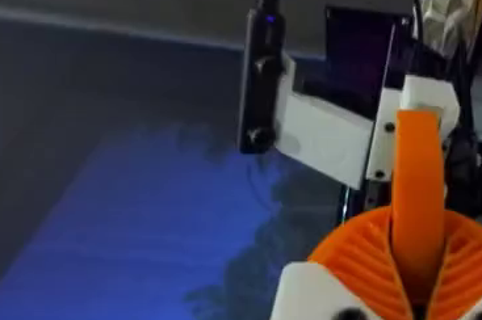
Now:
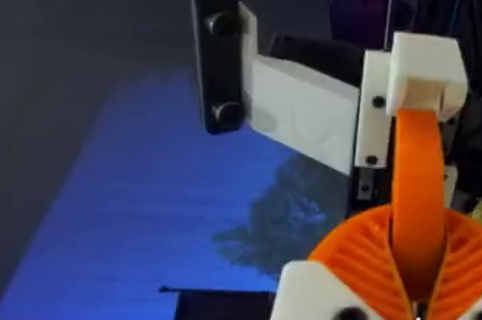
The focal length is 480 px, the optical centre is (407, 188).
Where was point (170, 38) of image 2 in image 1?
[169, 94]
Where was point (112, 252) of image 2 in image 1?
[86, 298]
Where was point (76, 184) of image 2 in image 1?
[59, 228]
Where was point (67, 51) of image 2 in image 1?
[67, 100]
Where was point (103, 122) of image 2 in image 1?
[93, 169]
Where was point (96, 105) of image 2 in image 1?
[89, 152]
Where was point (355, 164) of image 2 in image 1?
[365, 179]
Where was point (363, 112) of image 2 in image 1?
[376, 136]
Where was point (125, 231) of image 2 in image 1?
[103, 277]
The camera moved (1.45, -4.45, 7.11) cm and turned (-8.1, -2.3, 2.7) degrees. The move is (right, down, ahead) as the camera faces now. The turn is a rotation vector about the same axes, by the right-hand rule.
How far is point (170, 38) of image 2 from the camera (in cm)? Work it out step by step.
In image 1: (169, 94)
Lens distortion: small
With the camera's turn undone = (169, 94) rotated by (8.1, 2.3, -2.7) degrees = (179, 35)
Disparity in x = 179 - 170 = 9 px, too small to triangulate
Depth ≈ 269.9 cm
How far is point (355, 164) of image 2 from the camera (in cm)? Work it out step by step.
In image 1: (365, 179)
Lens distortion: small
With the camera's turn undone = (365, 179) rotated by (8.1, 2.3, -2.7) degrees = (382, 112)
Disparity in y = 112 - 164 = -52 px
Pixels from centre = 112 - 188 = -76 px
Depth = (focal length * move down - pixels from centre * move ahead) / disparity = (480 * (-4.45) - (-76) * 7.11) / (-52) = (-2136 - (-540.36)) / (-52) = -1595.64 / (-52) = 30.7 cm
